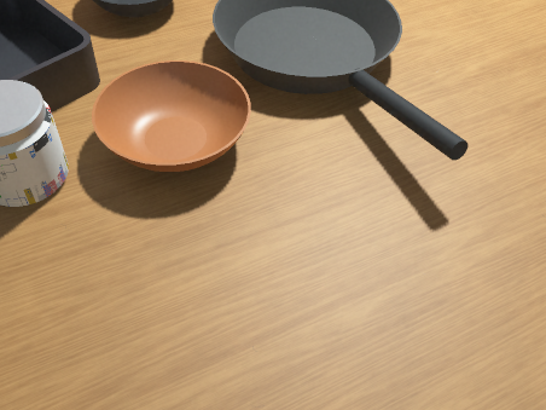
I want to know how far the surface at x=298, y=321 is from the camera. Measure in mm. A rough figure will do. The surface at x=298, y=321 appears at a camera distance of 498 mm.
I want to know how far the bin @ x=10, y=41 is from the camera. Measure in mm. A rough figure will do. The bin @ x=10, y=41 appears at a camera distance of 730 mm.
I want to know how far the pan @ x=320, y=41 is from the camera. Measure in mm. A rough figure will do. The pan @ x=320, y=41 appears at a camera distance of 755 mm.
